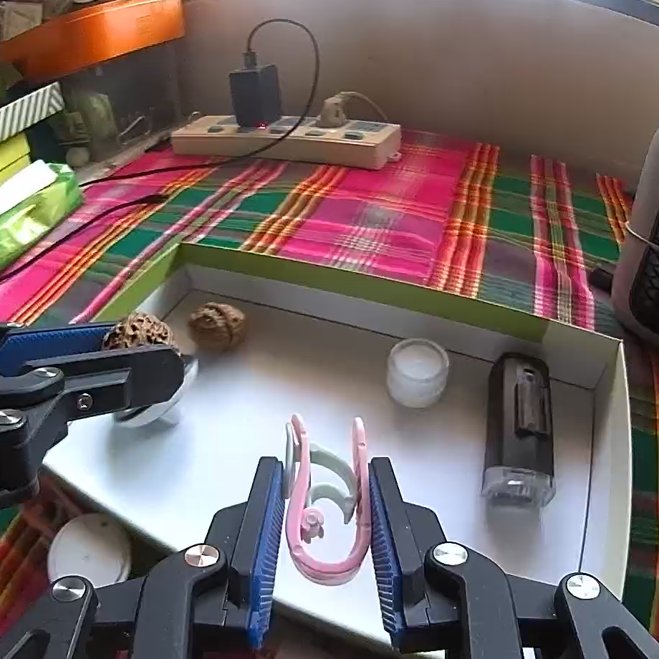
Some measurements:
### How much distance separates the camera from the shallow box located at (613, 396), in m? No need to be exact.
approximately 0.16 m

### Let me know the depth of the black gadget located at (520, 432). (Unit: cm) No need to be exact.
approximately 15 cm

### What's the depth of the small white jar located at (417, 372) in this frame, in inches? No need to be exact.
approximately 7 in

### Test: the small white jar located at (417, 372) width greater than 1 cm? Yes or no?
yes

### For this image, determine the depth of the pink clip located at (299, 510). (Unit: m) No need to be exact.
approximately 0.11 m

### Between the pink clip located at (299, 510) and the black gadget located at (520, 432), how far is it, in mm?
approximately 95 mm

